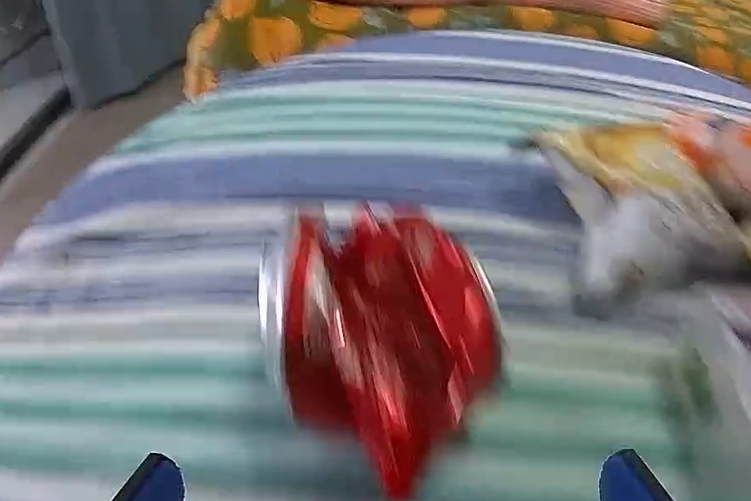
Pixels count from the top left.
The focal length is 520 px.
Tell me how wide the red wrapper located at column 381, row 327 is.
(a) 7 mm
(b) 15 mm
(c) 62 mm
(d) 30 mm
c
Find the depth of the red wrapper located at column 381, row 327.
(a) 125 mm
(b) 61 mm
a
